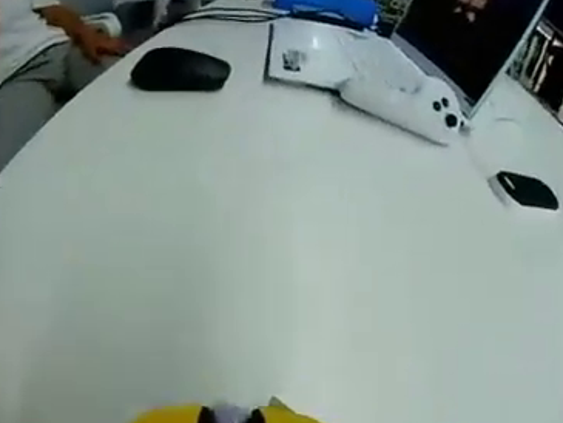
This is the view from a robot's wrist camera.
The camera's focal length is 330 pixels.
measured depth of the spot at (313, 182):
8.6 inches
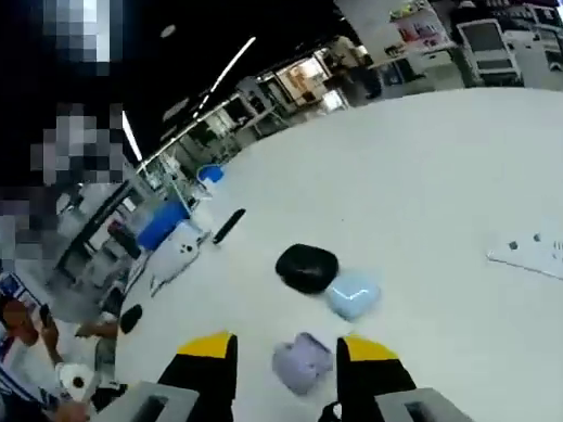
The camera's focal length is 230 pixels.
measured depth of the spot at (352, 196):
14.3 inches
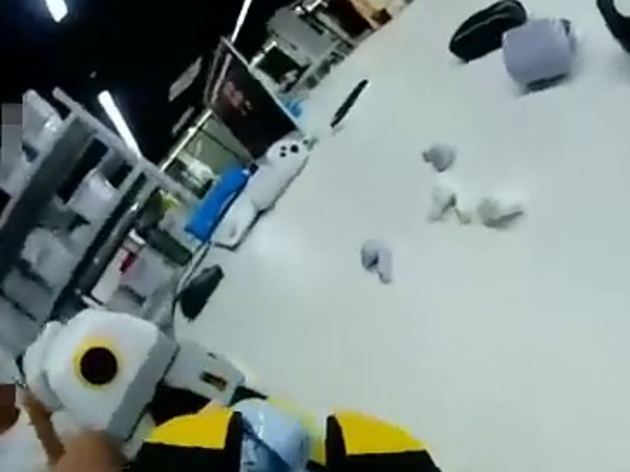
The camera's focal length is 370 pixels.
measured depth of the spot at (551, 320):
4.1 inches
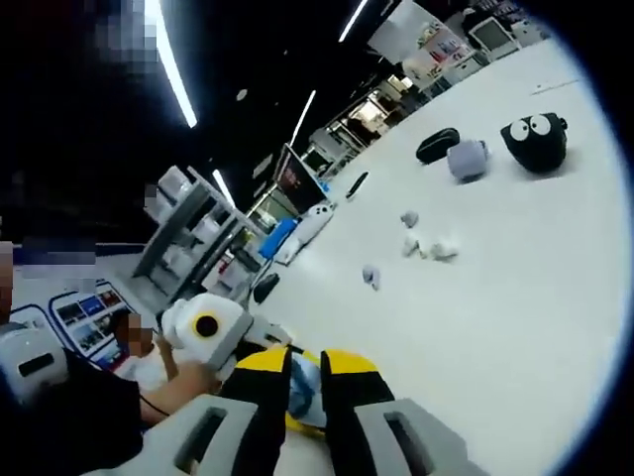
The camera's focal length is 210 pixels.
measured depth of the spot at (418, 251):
7.0 inches
